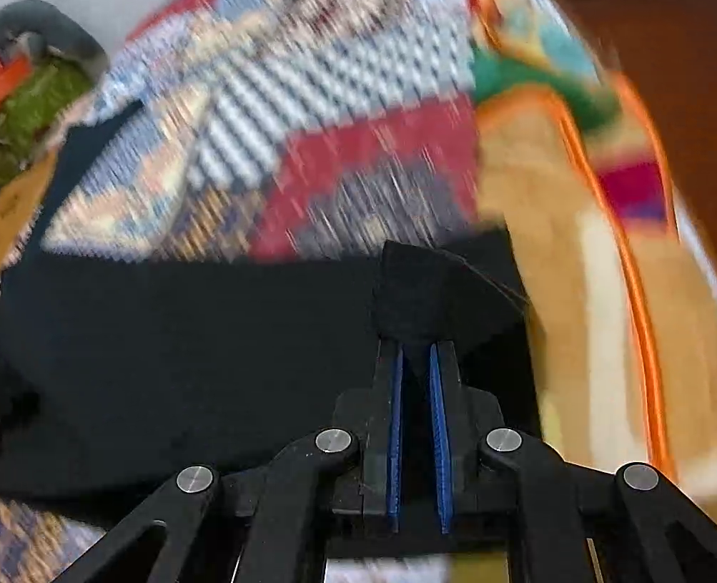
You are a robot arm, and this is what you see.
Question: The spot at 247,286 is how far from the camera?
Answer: It's about 28.9 centimeters away.

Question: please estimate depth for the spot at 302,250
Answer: Maybe 31.1 centimeters.

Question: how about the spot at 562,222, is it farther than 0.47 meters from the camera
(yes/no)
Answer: no

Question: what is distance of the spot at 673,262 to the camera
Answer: The camera is 21.3 centimeters from the spot at 673,262.

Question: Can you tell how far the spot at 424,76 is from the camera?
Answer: 32.4 centimeters, roughly.

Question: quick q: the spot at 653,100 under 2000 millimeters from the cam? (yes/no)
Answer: yes

